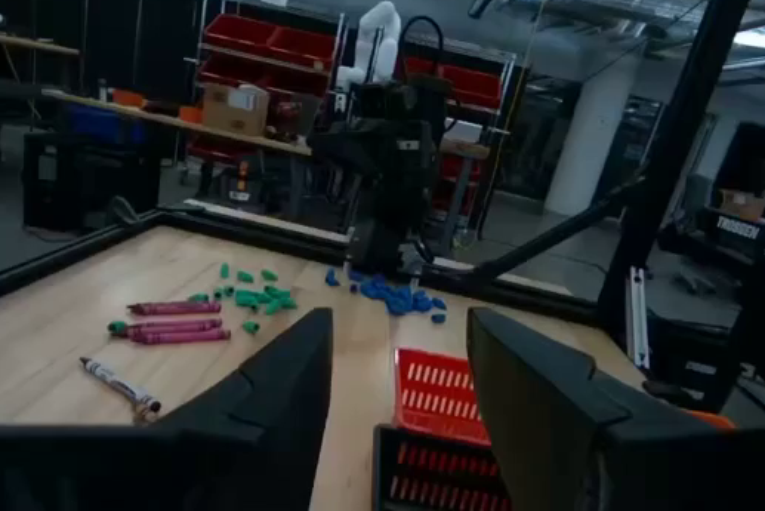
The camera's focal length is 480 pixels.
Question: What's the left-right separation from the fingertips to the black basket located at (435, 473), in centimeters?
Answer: Approximately 3.7 centimeters right.

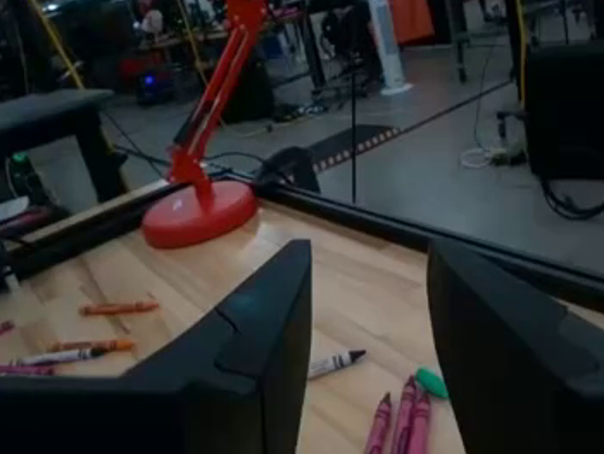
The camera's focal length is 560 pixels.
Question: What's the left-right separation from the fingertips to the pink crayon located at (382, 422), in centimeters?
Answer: Approximately 2.8 centimeters right.

